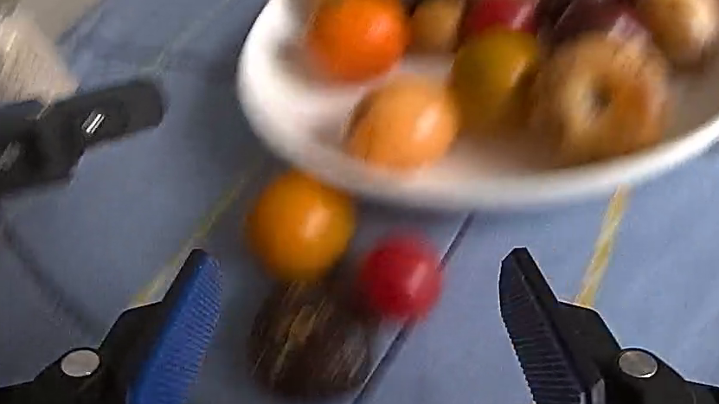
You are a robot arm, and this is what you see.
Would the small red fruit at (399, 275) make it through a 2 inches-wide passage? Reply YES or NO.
YES
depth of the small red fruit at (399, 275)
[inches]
~6.1 inches
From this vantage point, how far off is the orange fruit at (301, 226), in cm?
~17.2 centimetres
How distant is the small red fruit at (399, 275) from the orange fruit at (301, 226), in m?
~0.037 metres
